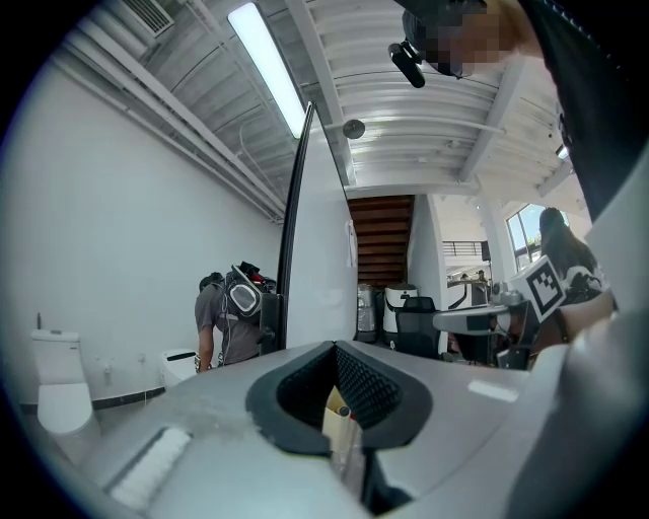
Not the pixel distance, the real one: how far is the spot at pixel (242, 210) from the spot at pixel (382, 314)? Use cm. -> about 314 cm
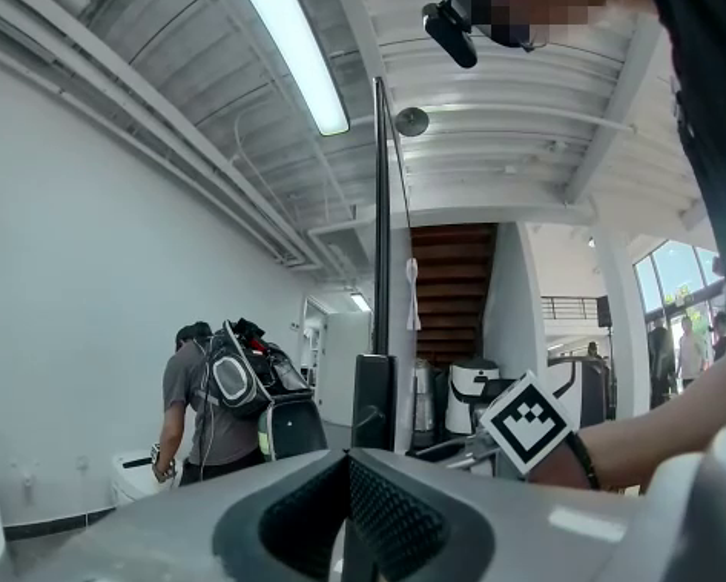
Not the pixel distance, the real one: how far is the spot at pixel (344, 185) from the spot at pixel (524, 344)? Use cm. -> about 231 cm
